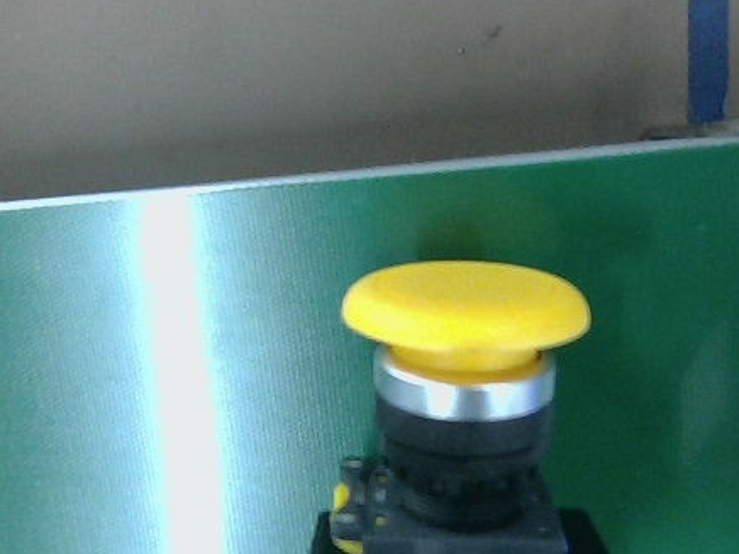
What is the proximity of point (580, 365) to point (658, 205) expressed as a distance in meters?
0.034

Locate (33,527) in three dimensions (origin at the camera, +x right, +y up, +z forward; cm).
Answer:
(-7.5, -5.6, 17.7)

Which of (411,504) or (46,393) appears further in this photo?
(46,393)

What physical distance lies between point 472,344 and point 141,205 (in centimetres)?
7.4

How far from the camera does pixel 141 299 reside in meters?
0.163

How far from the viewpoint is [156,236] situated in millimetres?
159

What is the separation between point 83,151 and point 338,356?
4.56 inches

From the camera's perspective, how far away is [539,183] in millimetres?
146

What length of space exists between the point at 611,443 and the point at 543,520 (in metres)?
0.028

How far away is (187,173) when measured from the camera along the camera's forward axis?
8.89 inches

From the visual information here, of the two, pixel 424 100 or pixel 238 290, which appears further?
pixel 424 100

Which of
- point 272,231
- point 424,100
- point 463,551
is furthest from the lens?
point 424,100

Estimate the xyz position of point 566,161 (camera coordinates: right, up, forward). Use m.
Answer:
(0.037, 0.021, 0.144)

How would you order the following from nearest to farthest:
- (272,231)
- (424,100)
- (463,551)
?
(463,551) < (272,231) < (424,100)

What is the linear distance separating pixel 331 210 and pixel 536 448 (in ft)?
0.193

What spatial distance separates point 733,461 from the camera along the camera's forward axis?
15.2 cm

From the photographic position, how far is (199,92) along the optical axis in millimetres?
221

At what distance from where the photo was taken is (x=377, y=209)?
15.2 centimetres

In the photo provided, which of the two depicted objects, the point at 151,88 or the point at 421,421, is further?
the point at 151,88

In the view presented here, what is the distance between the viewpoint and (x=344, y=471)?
0.502ft

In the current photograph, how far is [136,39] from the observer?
22.1 cm

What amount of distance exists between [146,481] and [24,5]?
0.141 m

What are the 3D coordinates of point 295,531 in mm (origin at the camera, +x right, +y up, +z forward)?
(-16, -54, 169)
